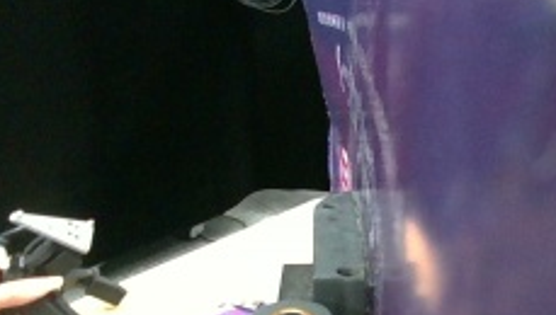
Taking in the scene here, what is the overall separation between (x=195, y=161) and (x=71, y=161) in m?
0.41

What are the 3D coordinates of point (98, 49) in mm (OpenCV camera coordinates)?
(-471, -283, 1482)

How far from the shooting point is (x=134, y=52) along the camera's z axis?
61.09 inches

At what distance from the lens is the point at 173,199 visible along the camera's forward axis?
1780 mm

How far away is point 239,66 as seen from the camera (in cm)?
178.5

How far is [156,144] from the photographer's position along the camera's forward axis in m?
1.68

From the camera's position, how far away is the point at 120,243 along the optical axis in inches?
66.67

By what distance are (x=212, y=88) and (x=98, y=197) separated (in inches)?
19.16

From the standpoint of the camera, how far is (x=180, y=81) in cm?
167.0

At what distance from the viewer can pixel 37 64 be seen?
1392 mm

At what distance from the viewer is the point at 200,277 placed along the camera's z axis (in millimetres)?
649

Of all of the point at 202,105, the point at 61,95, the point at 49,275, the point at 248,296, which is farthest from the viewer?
the point at 202,105

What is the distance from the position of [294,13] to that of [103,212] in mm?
868

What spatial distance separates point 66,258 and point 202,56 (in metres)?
1.25

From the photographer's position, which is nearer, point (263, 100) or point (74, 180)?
point (74, 180)

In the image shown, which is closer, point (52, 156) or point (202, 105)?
point (52, 156)

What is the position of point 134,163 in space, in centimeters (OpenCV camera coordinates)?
(-42.5, 2.2, 164.4)

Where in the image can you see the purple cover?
(513,226)
